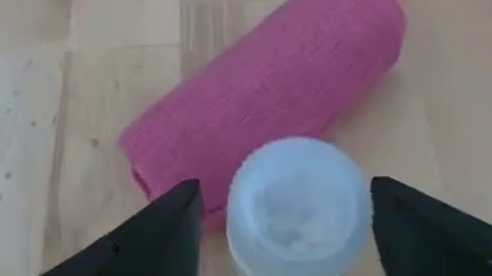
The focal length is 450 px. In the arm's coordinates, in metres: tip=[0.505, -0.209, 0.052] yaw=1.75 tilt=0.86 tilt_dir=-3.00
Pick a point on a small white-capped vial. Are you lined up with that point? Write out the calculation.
Small white-capped vial: at (298, 215)
Where the gripper would land if lowered vertically: (287, 192)
Offset right in the image ≈ 0.001 m
Offset up in the image ≈ -0.008 m
Image right, in the arm's axes = (cos(yaw), sin(yaw)) = (cos(1.75), sin(1.75)) = (-0.178, 0.984)
Image up, in the arm's axes = (-sin(yaw), cos(yaw)) = (-0.984, -0.178)
Move = offset right × image right + offset up × image up = 0.001 × (-0.178, 0.984) + (-0.008) × (-0.984, -0.178) = (0.008, 0.002) m
New position = tip + move = (0.505, -0.209) + (0.008, 0.002) = (0.513, -0.207) m
Distance to move = √(0.008² + 0.002²) = 0.008 m
Lined up (within 0.02 m)? 0.008 < 0.02, so yes
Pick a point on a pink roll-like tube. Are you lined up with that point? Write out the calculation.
Pink roll-like tube: at (277, 83)
Where the gripper would land if lowered vertically: (287, 192)
Offset right in the image ≈ 0.000 m
Offset up in the image ≈ 0.039 m
Image right, in the arm's axes = (cos(yaw), sin(yaw)) = (cos(1.75), sin(1.75)) = (-0.178, 0.984)
Image up, in the arm's axes = (-sin(yaw), cos(yaw)) = (-0.984, -0.178)
Move = offset right × image right + offset up × image up = 0.000 × (-0.178, 0.984) + 0.039 × (-0.984, -0.178) = (-0.038, -0.007) m
New position = tip + move = (0.505, -0.209) + (-0.038, -0.007) = (0.467, -0.216) m
Distance to move = √((-0.038)² + (-0.007)²) = 0.039 m
Lined up (within 0.02 m)? 0.039 ≥ 0.02, so no
